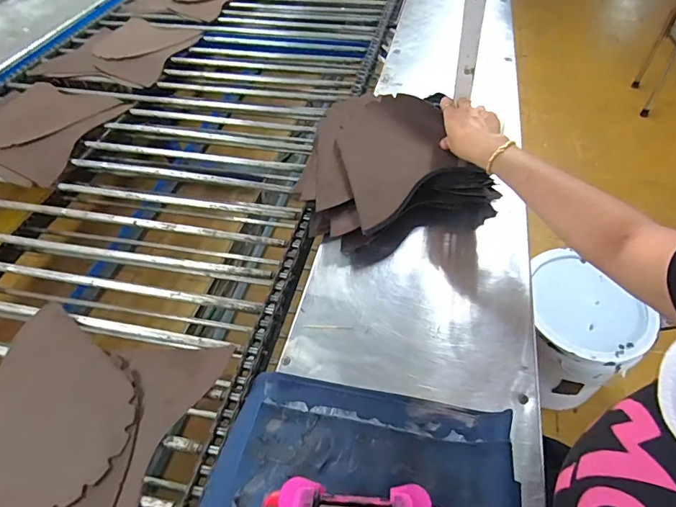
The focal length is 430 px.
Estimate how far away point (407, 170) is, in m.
0.630
